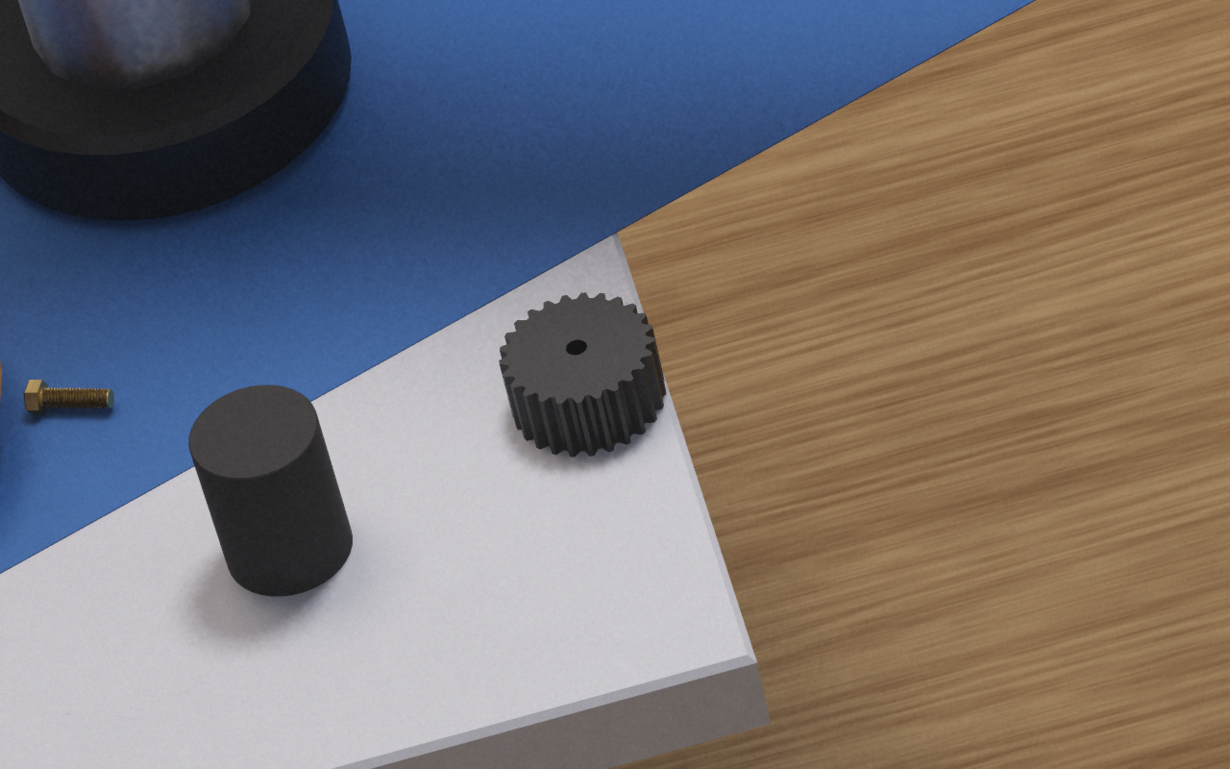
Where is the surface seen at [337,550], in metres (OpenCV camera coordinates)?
(-0.078, 0.047, 1.324)

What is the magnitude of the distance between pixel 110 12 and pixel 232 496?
0.192 m

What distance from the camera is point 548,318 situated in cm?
135.5

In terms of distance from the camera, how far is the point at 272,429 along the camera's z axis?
4.274 ft

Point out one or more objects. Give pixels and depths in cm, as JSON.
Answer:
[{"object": "cylinder", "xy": [271, 489], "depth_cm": 129.4}]

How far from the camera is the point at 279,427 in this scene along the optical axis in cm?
130.3

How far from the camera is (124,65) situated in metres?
1.431

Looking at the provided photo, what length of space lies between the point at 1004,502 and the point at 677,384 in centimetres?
18.6

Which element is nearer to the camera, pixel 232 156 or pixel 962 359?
pixel 232 156

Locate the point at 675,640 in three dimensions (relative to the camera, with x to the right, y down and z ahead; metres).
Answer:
(0.016, 0.070, 1.288)

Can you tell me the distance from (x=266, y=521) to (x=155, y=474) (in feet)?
0.248

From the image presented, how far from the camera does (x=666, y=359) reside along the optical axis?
2.308 meters

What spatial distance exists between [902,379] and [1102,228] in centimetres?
13.6

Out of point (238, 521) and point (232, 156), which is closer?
point (238, 521)

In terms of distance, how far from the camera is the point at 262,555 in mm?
1312

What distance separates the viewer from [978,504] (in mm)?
2205

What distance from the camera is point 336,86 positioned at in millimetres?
1461

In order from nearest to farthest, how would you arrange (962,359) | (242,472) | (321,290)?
(242,472) → (321,290) → (962,359)
